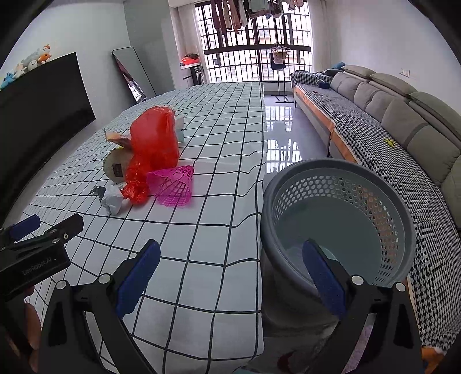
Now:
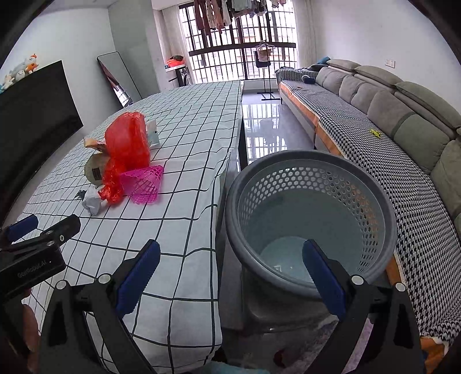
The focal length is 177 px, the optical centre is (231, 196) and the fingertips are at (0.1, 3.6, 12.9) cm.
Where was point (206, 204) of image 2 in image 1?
[248, 211]
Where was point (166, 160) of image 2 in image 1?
[195, 160]
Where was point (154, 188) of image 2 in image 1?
[184, 190]
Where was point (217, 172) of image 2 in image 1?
[256, 178]
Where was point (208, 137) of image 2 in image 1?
[238, 140]
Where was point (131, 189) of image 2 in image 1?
[158, 189]
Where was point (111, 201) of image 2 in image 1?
[135, 201]
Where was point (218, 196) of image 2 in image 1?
[262, 204]
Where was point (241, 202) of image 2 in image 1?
[272, 208]
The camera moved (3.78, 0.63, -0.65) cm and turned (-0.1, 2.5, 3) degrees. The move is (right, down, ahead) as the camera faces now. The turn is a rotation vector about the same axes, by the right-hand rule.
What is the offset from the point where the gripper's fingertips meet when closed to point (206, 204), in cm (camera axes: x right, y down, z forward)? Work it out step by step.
Same point in image 1: (248, 211)
Lens distortion: small
Without the rotation = (248, 211) rotated by (0.1, -2.5, -3) degrees = (241, 210)
Disparity in x = 241 - 206 = 35 px
Pixels from centre = 241 - 231 = 10 px
Depth = (focal length * move right - pixels from centre * move ahead) / disparity = (177 * 3.78 - 10 * (-0.65)) / 35 = (669.06 - (-6.5)) / 35 = 675.56 / 35 = 19.3 cm
Right of the camera = (x - centre x) * depth / focal length = (206 - 231) * 19.3 / 177 = -2.7 cm
Down from the camera = (y - centre y) * depth / focal length = (204 - 196) * 19.3 / 177 = 0.9 cm
From the fingertips = (right, down, depth) - fingertips = (-2.7, 0.9, 19.3) - (0.1, 3.6, 12.9) = (-2.8, -2.7, 6.4) cm
Between the fingers? no
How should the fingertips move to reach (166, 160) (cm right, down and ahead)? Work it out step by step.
Same point in image 1: (195, 160)
Lens distortion: too large to triangulate
Depth: about 30.1 cm
Right of the camera: about -11.8 cm
Down from the camera: about -6.5 cm
From the fingertips = (right, down, depth) - fingertips = (-11.8, -6.5, 30.1) - (0.1, 3.6, 12.9) = (-11.9, -10.1, 17.2) cm
Between the fingers? no
